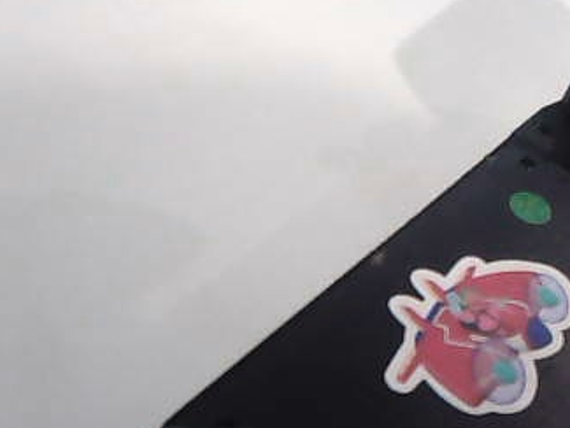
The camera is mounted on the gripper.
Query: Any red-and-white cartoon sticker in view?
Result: Yes.
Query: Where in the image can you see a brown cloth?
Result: I can't find the brown cloth in this picture.
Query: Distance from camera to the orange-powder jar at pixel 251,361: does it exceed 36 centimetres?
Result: I can't tell, because I don't see any orange-powder jar.
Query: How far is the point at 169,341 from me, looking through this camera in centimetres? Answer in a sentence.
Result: The image puts the point at 169,341 at a depth of 17.8 centimetres.
